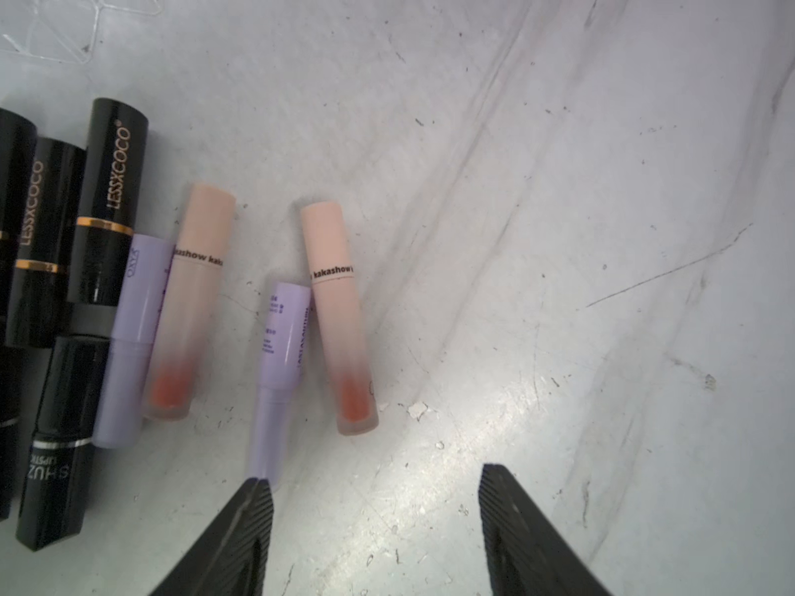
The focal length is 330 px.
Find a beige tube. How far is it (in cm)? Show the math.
Location: (324, 228)
Endpoints: (318, 321), (360, 314)
Size in the image = sqrt((360 - 318)^2 + (321 - 314)^2) = 43 px
Physical size: about 1.8 cm
Distance = focal length * physical size / size in the image = 330 * 1.8 / 43 = 13.8 cm
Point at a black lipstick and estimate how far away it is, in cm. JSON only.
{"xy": [62, 450], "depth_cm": 12.6}
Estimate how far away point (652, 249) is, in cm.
16.1
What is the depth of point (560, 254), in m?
0.158
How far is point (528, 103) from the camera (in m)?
0.159
